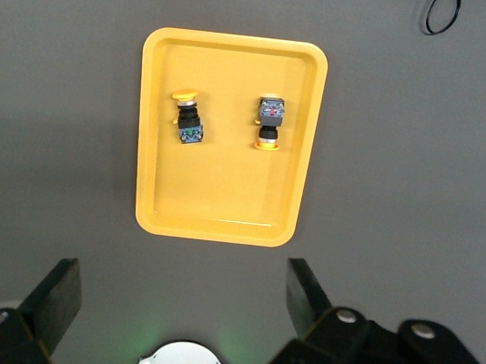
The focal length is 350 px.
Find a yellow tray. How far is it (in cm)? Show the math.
Pixel: (217, 188)
Opposite edges: (215, 240), (237, 36)
Size in the image = sqrt((237 - 215)**2 + (240 - 36)**2) = 205 px
True size ~ 33.0 cm
Distance = focal length * true size / size in the image = 350 * 33.0 / 205 = 56.3 cm
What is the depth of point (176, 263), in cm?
64.4
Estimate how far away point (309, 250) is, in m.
0.621
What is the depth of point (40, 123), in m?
0.576
